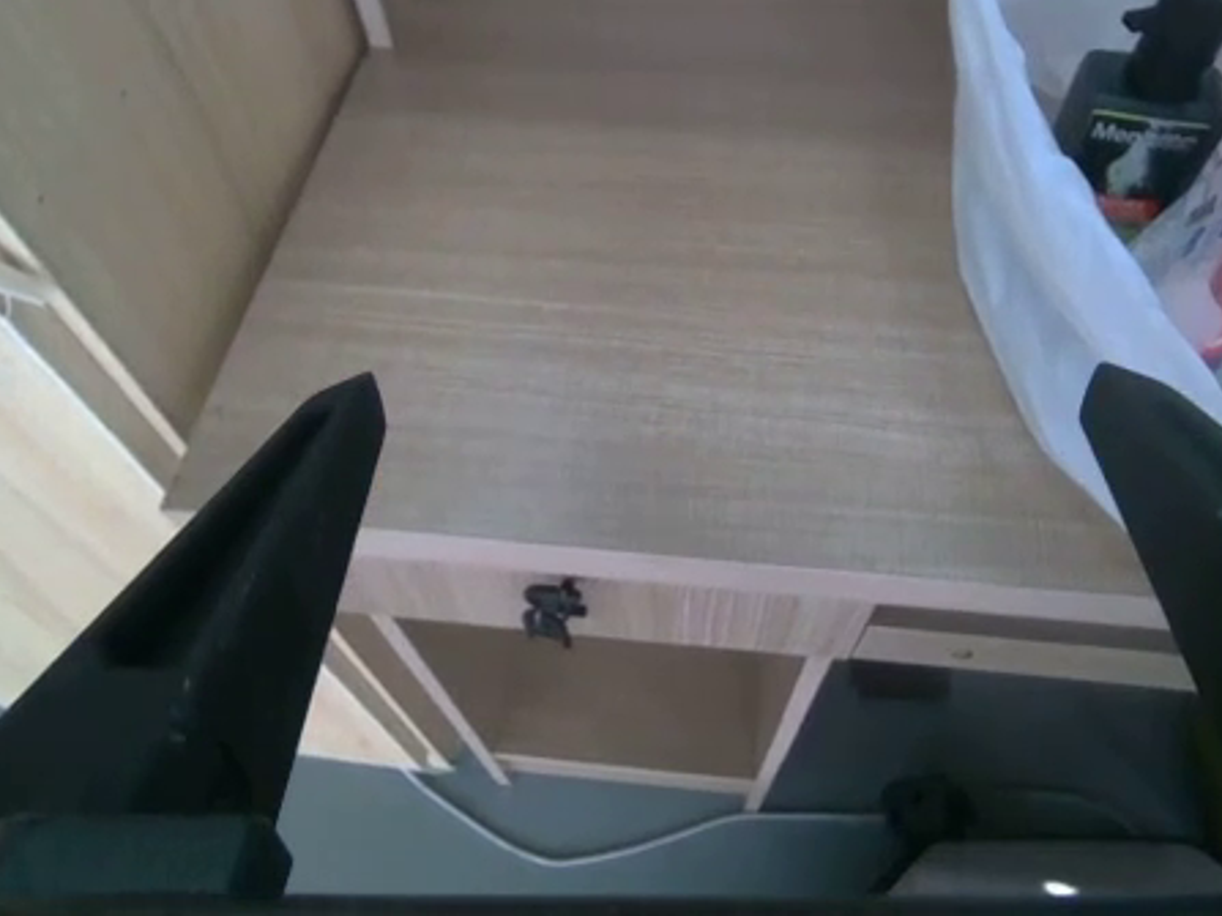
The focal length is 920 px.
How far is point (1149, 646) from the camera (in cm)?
44.4
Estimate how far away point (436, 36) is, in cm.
55.8
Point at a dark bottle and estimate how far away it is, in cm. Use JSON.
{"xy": [1152, 108], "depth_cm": 37.2}
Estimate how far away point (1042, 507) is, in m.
0.380
